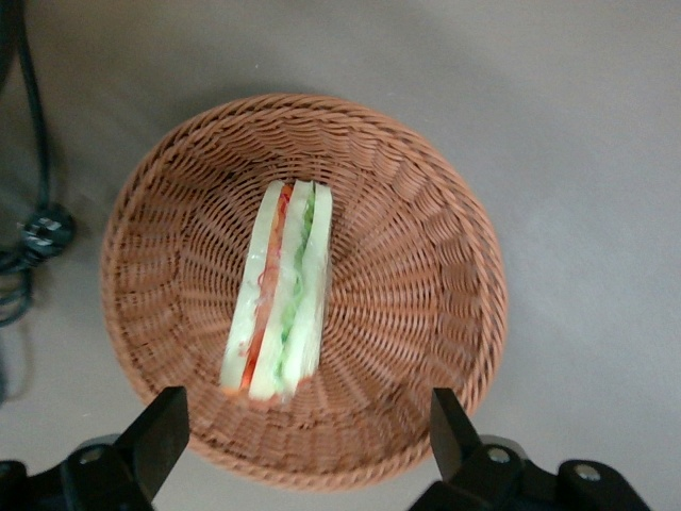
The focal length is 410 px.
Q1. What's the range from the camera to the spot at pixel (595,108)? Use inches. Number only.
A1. 11.2

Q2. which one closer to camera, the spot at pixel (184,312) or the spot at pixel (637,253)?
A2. spot at pixel (637,253)

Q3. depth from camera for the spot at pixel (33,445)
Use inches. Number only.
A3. 16.5

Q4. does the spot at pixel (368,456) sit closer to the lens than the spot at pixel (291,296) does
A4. no

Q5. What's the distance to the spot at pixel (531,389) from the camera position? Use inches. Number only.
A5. 13.2

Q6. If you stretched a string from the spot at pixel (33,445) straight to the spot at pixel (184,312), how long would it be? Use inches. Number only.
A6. 9.5

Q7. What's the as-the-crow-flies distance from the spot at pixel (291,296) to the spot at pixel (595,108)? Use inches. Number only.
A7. 9.7

